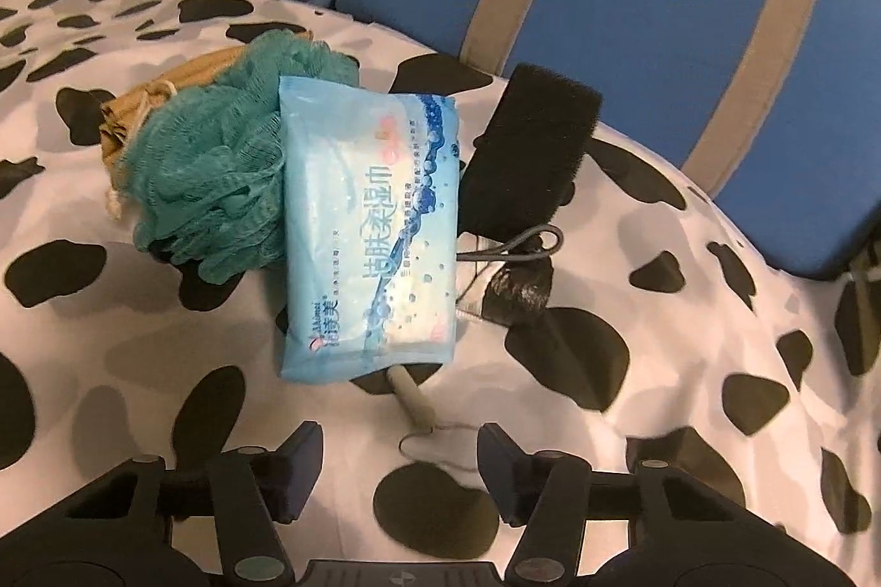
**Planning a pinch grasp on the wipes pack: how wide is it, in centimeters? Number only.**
7.1

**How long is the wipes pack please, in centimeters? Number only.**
11.9

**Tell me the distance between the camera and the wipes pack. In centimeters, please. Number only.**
18.5

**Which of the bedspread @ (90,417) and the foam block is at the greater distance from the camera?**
foam block

